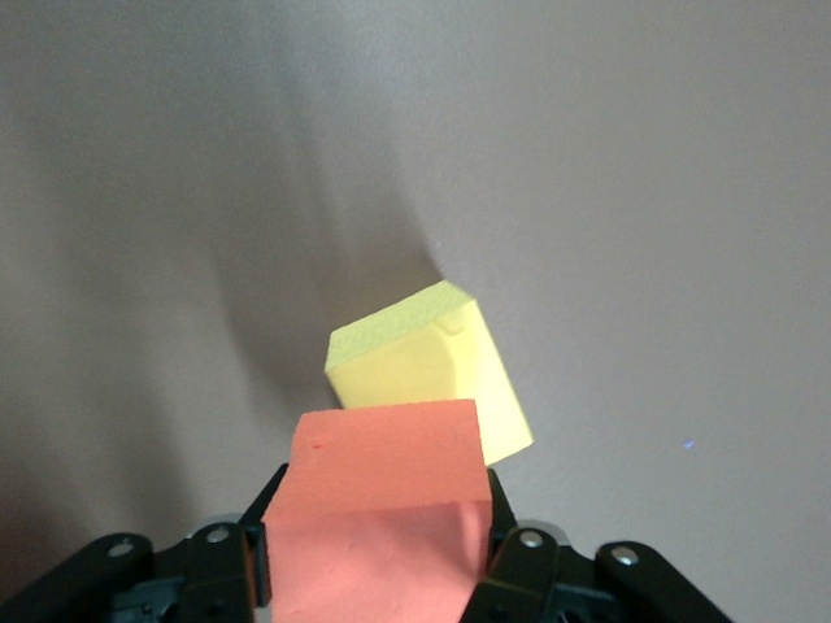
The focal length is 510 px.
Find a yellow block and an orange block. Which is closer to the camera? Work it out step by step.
Yellow block: pixel (425, 349), depth ≈ 18.0 cm
Orange block: pixel (377, 519), depth ≈ 12.1 cm
Comparison: 12.1 < 18.0
Answer: orange block
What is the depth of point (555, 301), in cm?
24.7
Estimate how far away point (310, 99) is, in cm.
21.5
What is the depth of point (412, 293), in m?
0.237
